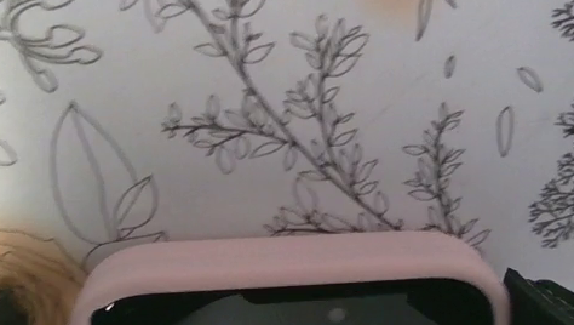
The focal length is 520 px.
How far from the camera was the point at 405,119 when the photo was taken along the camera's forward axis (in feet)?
0.291

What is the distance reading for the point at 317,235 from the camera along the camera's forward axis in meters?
0.096

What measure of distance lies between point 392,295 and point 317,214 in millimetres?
19

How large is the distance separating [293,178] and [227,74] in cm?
2.2

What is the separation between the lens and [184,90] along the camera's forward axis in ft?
0.270

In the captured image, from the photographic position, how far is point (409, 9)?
8.1 cm

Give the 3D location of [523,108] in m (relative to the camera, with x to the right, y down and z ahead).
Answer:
(0.040, -0.009, 0.090)

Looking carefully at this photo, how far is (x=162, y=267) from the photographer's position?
8.7 centimetres

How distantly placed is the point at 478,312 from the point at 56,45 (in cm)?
8.4

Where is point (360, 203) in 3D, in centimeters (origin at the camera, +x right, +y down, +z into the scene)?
(1.3, 0.7, 9.4)

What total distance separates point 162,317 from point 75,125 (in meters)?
0.035

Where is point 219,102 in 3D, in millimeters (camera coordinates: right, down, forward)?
(-11, -10, 84)

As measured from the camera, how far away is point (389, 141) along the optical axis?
90 mm

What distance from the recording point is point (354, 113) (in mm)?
87

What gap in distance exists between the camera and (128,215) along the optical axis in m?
0.090

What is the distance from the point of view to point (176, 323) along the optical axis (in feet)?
0.292

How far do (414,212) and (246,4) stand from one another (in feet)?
0.158

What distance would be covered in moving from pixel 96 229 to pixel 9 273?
1.9cm
